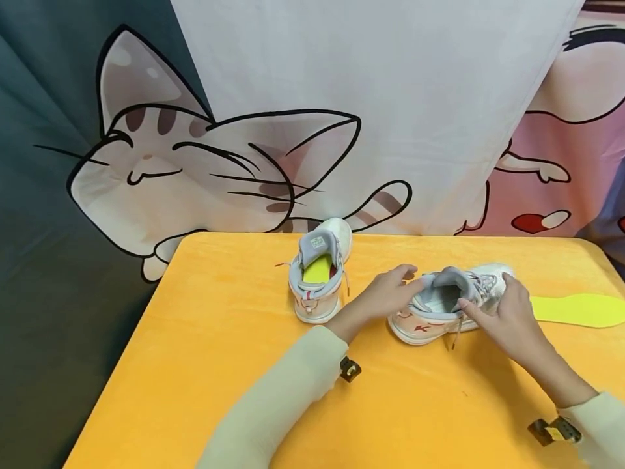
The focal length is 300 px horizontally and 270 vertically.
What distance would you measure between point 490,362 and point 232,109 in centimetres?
64.9

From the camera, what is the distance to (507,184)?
0.589m

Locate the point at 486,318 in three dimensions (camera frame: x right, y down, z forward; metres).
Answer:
(0.252, 0.136, 0.427)

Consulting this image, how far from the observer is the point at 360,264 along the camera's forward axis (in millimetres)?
706

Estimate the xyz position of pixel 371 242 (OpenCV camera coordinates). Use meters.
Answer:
(0.146, 0.021, 0.741)

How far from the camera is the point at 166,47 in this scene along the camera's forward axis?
0.443 m

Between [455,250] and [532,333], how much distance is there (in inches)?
12.40

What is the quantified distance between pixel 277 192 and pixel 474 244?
1.548ft

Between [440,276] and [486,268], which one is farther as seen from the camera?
[486,268]

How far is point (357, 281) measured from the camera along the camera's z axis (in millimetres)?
676

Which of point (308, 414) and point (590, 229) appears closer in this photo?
point (308, 414)

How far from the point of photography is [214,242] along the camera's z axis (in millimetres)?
766

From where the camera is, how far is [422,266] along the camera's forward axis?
0.678 m

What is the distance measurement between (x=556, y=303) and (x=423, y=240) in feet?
0.958

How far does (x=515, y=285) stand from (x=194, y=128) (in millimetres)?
612

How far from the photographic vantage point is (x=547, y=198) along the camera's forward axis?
608 millimetres

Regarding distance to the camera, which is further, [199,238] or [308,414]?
[199,238]

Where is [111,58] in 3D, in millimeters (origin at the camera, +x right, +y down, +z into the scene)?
(-304, -295, 480)

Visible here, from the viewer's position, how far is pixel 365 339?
0.572 meters

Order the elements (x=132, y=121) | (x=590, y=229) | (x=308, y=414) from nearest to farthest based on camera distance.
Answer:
(x=308, y=414) → (x=132, y=121) → (x=590, y=229)

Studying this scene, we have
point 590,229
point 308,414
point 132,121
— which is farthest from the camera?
point 590,229

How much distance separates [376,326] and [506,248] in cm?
36.9

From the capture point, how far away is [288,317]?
62.1cm
